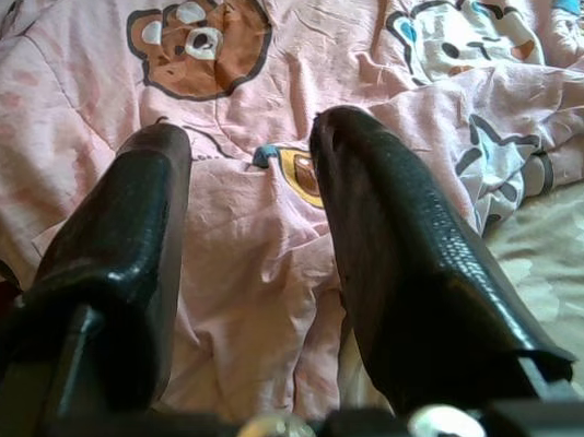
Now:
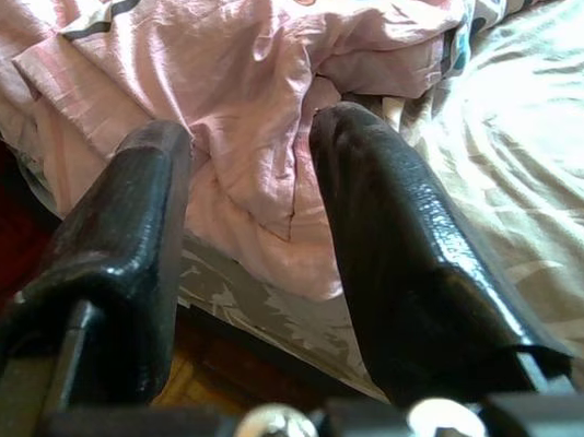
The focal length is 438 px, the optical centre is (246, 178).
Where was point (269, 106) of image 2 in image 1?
[272, 331]
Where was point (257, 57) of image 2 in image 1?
[266, 278]
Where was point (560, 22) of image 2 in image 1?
[578, 214]
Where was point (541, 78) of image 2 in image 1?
[553, 286]
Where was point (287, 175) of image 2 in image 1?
[284, 406]
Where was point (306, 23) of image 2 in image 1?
[314, 260]
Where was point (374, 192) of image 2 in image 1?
on the gripper
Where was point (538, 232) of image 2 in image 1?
out of view
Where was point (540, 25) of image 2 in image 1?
[557, 216]
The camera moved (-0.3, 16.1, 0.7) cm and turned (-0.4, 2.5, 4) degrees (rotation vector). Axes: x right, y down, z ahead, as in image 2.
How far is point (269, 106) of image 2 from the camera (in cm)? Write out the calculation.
In image 1: (272, 331)
Lens distortion: small
With the camera's turn undone = (272, 331) rotated by (0.4, -2.5, -4) degrees = (263, 326)
Parallax in y = 326 - 106 = 220 px
Pixels from centre = 326 - 178 = 148 px
Depth = (focal length * move down - pixels from centre * move ahead) / parallax = (438 * 16.1 - 148 * 0.7) / 220 = (7051.8 - 103.6) / 220 = 6948.2 / 220 = 31.6 cm
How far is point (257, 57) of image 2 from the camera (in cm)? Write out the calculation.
In image 1: (266, 278)
Lens distortion: small
With the camera's turn undone = (266, 278) rotated by (0.4, -2.5, -4) degrees = (254, 274)
Parallax in y = 274 - 57 = 217 px
Pixels from centre = 274 - 178 = 96 px
Depth = (focal length * move down - pixels from centre * move ahead) / parallax = (438 * 16.1 - 96 * 0.7) / 217 = (7051.8 - 67.2) / 217 = 6984.6 / 217 = 32.2 cm
